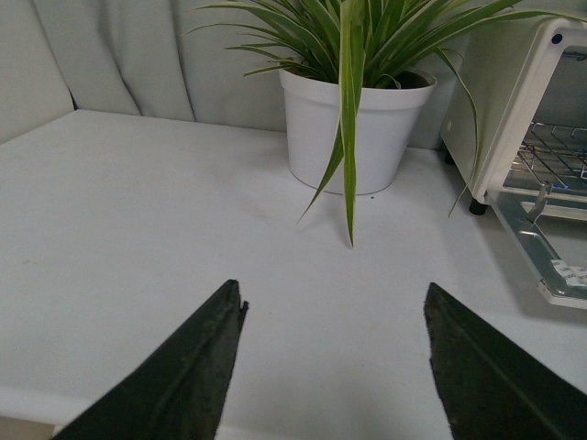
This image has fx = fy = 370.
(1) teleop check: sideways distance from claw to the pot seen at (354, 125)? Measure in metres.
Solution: That's 0.041 m right.
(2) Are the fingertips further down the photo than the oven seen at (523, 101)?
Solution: Yes.
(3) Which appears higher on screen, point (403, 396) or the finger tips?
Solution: In the image, the finger tips appear higher than point (403, 396).
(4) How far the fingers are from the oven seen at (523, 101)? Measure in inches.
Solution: 13.1 in.
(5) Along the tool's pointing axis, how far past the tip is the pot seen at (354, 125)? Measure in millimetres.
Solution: Something like 227 mm.
